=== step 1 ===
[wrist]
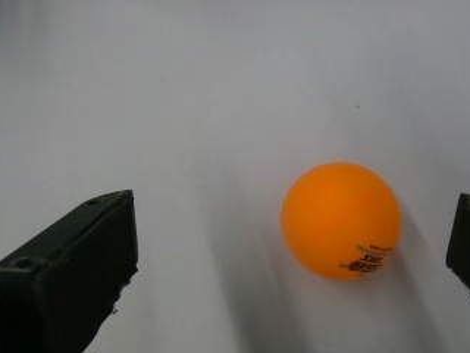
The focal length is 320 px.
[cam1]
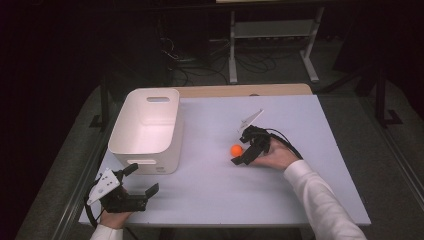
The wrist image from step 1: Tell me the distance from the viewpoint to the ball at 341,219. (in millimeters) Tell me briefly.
I'd estimate 94 mm.
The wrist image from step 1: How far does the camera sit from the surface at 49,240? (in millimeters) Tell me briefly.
Estimated at 64 mm.
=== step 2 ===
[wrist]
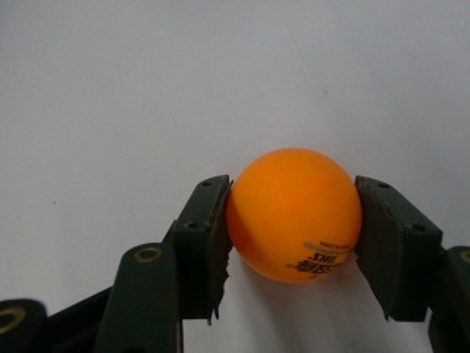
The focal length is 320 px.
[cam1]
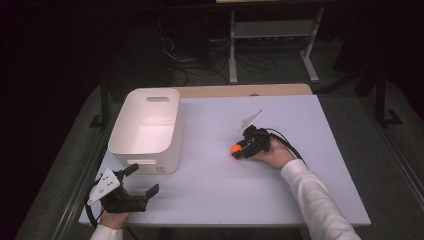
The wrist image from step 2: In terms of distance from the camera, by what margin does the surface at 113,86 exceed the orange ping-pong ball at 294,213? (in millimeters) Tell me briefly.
88 mm.
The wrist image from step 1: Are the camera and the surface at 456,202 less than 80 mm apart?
No
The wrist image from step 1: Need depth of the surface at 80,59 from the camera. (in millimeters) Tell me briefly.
Looks like 199 mm.
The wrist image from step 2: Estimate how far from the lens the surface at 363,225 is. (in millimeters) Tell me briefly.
Close to 84 mm.
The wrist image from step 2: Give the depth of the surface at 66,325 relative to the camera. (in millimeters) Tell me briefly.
Roughly 64 mm.
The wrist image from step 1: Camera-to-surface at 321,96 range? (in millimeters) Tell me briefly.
It's 154 mm away.
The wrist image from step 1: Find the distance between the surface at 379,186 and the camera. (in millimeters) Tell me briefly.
It's about 101 mm away.
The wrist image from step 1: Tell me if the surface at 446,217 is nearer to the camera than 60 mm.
No
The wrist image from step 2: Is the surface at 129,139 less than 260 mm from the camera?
Yes
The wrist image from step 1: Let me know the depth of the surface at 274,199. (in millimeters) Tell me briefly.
Roughly 140 mm.
